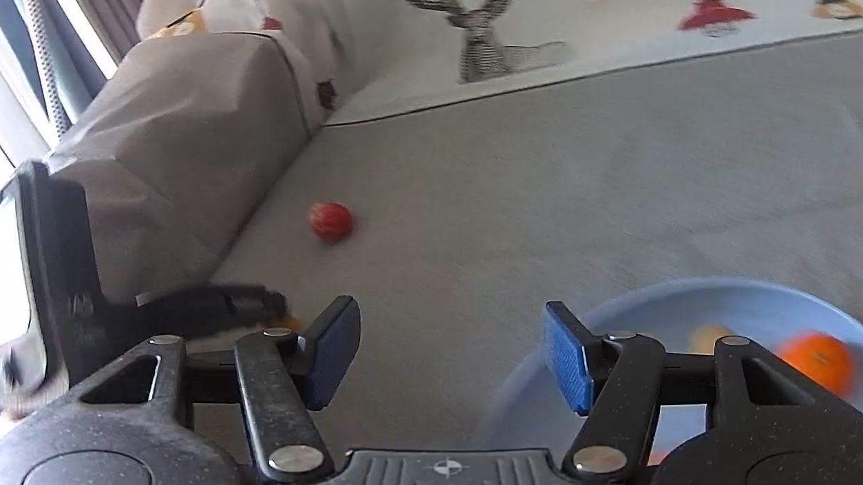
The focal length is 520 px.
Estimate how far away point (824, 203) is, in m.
0.255
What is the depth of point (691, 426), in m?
0.182
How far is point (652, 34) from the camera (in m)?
0.471
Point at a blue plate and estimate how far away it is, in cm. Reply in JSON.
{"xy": [528, 415], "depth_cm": 22.0}
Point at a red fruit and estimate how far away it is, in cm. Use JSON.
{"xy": [329, 219], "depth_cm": 39.5}
